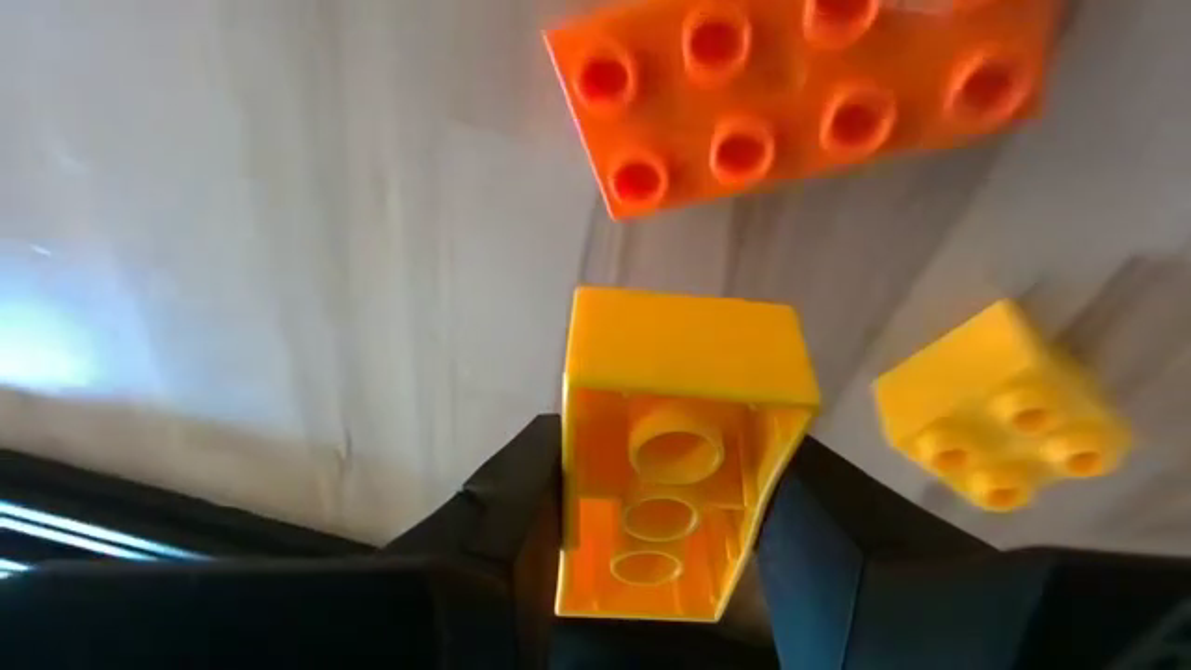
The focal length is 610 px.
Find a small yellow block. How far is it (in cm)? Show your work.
Pixel: (1000, 404)
Endpoints: (923, 468), (1080, 369)
Size in the image = √((1080 - 923)² + (468 - 369)²) = 186 px
Real size ≈ 3.4 cm
Distance from the camera = focal length × real size / size in the image = 610 × 3.4 / 186 = 11.2 cm
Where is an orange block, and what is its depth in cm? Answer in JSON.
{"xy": [802, 92], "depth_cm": 8.1}
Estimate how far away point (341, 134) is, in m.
0.118
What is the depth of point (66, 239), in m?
0.150
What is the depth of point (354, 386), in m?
0.164
